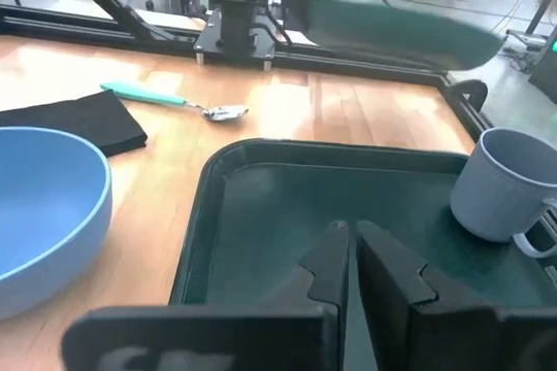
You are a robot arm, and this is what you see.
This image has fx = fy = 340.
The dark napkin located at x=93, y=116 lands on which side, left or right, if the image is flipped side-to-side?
right

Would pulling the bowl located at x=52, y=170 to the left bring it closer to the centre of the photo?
no

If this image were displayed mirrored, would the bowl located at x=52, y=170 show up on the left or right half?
right

